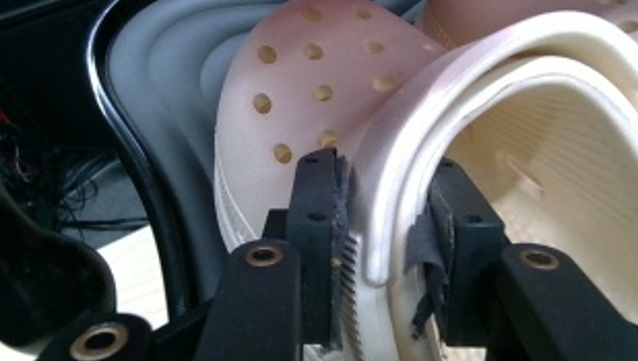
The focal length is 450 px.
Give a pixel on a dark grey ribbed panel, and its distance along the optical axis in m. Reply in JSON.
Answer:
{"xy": [157, 52], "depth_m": 0.249}

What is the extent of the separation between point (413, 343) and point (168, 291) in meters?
0.136

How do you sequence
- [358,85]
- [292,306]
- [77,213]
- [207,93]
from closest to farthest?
1. [292,306]
2. [358,85]
3. [207,93]
4. [77,213]

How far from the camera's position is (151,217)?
0.681 ft

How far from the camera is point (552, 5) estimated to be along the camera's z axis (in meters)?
0.160

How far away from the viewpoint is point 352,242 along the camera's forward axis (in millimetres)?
82

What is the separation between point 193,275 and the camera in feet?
0.643

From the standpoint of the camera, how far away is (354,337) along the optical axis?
0.268 ft

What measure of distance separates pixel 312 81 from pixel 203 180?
0.302 ft

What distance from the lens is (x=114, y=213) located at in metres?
1.525

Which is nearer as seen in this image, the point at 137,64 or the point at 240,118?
the point at 240,118

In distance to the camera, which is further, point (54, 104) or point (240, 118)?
point (54, 104)

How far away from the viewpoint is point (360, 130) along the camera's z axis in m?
0.126

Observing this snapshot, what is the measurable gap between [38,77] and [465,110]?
6.136 feet

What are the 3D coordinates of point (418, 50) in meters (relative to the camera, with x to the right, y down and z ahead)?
(0.034, -0.045, 0.152)

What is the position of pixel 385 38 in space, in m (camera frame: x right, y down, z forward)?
(0.024, -0.051, 0.159)

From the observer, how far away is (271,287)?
65mm
